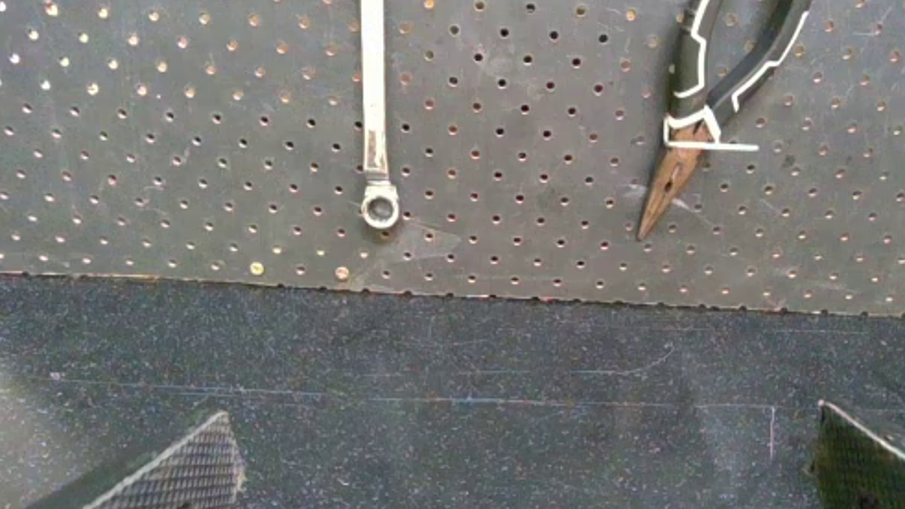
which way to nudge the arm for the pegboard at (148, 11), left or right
Left
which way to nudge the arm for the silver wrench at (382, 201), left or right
Left
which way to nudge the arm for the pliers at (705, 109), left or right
Right
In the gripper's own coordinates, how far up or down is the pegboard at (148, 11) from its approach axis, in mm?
Up 35 mm
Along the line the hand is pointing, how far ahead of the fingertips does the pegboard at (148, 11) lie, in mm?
About 240 mm
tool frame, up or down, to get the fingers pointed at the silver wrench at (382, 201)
Down
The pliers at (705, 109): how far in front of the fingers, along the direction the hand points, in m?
About 0.245 m
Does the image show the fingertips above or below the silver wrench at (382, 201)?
Below
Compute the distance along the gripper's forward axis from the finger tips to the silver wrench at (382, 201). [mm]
About 240 mm
